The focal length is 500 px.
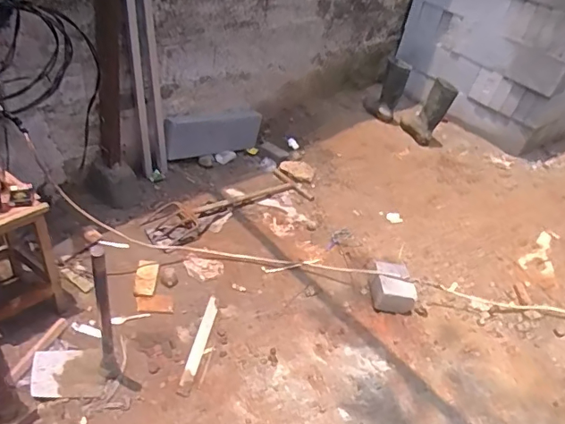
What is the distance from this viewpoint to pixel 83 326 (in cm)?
165.1

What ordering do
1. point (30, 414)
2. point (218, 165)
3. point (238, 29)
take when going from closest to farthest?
1. point (30, 414)
2. point (238, 29)
3. point (218, 165)

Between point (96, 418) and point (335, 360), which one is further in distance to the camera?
point (335, 360)

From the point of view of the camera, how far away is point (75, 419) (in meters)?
1.388

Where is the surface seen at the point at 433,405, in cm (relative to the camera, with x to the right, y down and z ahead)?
(50.5, 65.7, 170.0)

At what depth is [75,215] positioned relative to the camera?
6.359 feet

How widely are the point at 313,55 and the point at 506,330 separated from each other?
1.651 metres

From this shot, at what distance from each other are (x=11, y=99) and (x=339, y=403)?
1.525m

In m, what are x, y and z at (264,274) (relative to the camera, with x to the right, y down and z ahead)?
(-0.080, 0.259, 2.040)

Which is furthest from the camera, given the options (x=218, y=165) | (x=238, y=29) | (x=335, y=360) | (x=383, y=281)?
(x=218, y=165)

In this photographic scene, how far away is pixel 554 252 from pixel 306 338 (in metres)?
1.256

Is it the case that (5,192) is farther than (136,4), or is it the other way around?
(136,4)

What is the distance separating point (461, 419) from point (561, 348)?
0.593 meters

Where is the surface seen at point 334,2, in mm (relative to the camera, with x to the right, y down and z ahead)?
(256, -1060, 2608)

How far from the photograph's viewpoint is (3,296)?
1.718 m

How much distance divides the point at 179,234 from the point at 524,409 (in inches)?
56.17

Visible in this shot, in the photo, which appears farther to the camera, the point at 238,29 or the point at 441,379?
the point at 238,29

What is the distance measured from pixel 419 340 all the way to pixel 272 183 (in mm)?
1042

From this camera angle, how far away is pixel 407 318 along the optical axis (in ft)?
6.564

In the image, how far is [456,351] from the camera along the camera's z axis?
6.281 feet

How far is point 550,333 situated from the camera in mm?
2044

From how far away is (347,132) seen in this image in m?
2.786

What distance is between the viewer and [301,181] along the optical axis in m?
2.559
